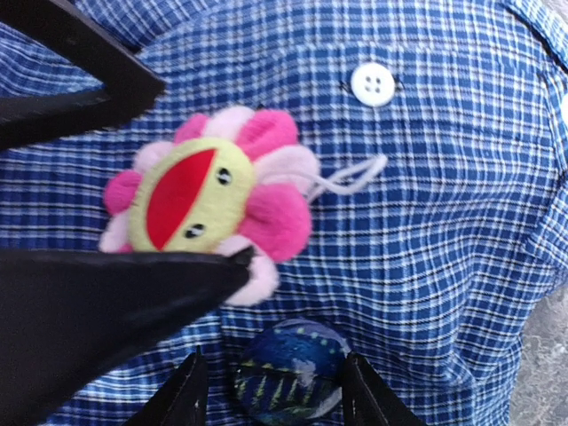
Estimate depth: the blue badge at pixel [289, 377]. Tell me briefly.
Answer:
The range from the camera to the blue badge at pixel [289, 377] is 83 mm.
